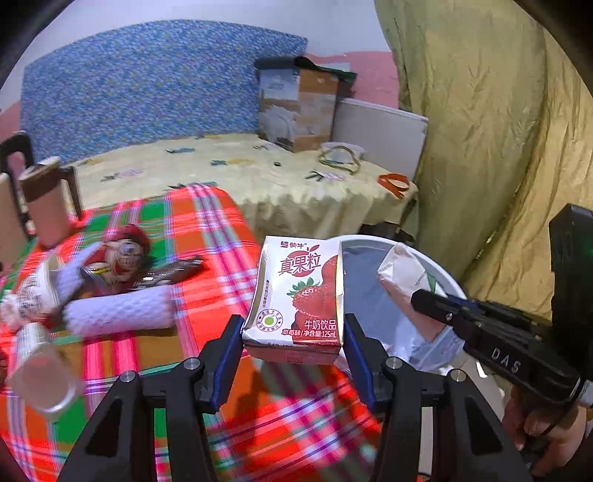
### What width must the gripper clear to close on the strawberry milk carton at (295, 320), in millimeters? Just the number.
48

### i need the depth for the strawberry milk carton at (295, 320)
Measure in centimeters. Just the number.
11.3

